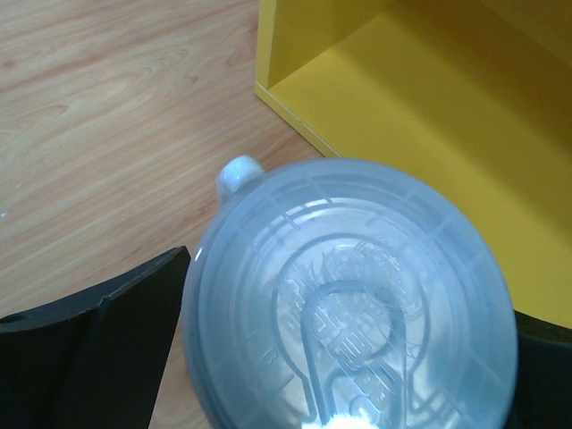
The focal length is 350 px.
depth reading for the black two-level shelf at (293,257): Can't see any black two-level shelf
